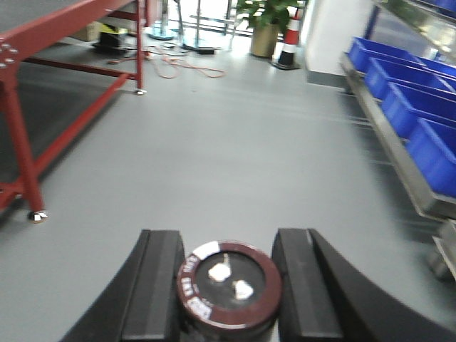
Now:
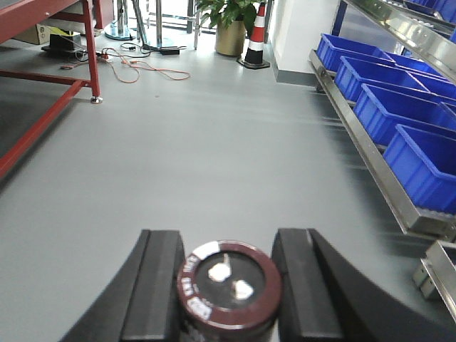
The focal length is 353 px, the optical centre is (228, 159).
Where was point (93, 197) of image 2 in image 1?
[136, 174]
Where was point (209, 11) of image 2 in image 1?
[246, 15]
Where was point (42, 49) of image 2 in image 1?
[92, 45]
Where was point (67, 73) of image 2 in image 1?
[113, 67]
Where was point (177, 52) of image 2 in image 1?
[212, 52]
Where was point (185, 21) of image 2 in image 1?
[222, 24]
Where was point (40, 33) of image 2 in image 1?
[90, 31]
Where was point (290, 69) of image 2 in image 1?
[321, 70]
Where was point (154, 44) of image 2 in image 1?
[192, 44]
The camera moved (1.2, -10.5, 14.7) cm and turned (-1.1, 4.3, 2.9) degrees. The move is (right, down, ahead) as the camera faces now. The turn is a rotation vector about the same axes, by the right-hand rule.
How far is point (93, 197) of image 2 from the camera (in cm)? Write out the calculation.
Same point in image 1: (136, 174)
Lens distortion: small
Corrected for the turn = (136, 174) rotated by (1.1, -4.3, -2.9) degrees = (108, 173)
Disparity in y = 173 - 197 = -24 px
Pixels from centre = 173 - 159 = 14 px
Depth = (focal length × move down - pixels from centre × move ahead) / disparity = (353 × (-10.5) - 14 × 14.7) / (-24) = (-3706.5 - 205.8) / (-24) = -3912.3 / (-24) = 163.0 cm
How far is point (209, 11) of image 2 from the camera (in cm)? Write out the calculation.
Same point in image 1: (246, 15)
Lens distortion: small
Corrected for the turn = (246, 15) rotated by (1.1, -4.3, -2.9) degrees = (212, 7)
Disparity in y = 7 - 11 = -4 px, too small to triangulate
Estimated depth ≈ 325.4 cm
